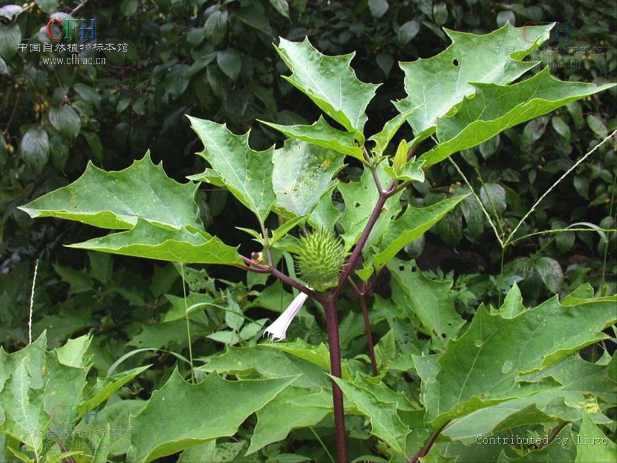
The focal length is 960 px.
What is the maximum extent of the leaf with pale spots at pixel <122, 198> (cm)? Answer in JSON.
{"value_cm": 12.2}
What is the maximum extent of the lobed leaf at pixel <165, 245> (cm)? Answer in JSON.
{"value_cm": 10.9}
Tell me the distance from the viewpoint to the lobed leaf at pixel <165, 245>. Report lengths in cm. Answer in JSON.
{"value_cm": 60.4}
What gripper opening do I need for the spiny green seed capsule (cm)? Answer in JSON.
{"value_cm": 3.4}
